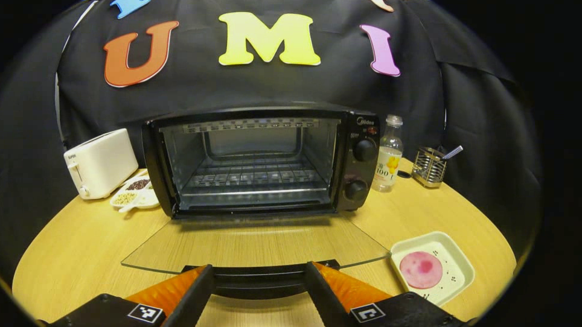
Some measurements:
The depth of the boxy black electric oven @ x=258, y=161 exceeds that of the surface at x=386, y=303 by 37.7 cm.
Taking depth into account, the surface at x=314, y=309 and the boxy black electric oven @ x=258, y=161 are 35.8 cm apart.
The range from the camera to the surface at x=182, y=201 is 27.5 cm.
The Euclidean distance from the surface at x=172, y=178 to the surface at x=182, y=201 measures 4.9 cm.
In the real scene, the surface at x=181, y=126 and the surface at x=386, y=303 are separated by 27.7 cm, point to point.
